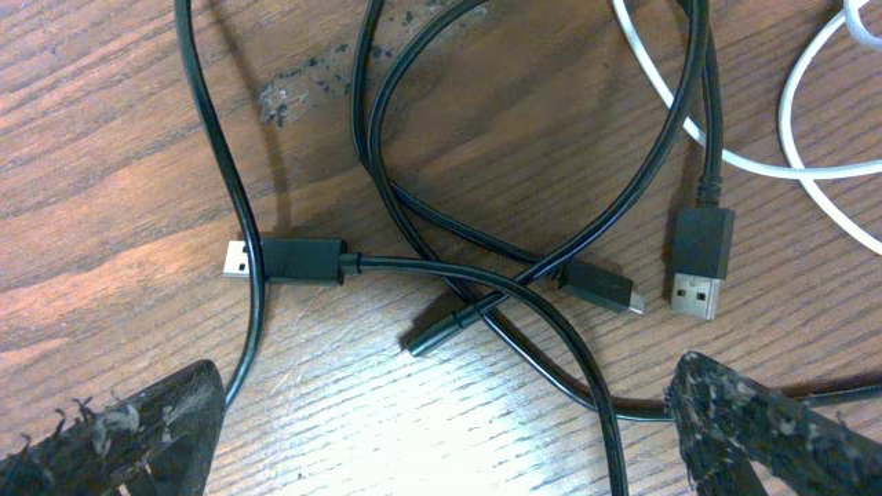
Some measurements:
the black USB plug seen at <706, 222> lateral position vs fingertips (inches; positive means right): 3.2
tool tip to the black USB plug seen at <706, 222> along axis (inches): 2.1
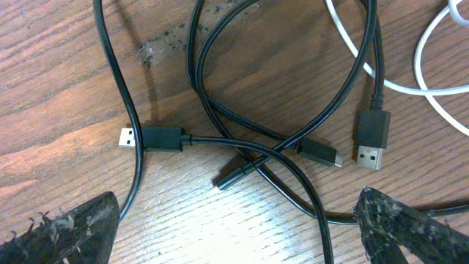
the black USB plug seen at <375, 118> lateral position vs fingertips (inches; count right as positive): 3.2
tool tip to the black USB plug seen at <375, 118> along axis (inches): 2.1
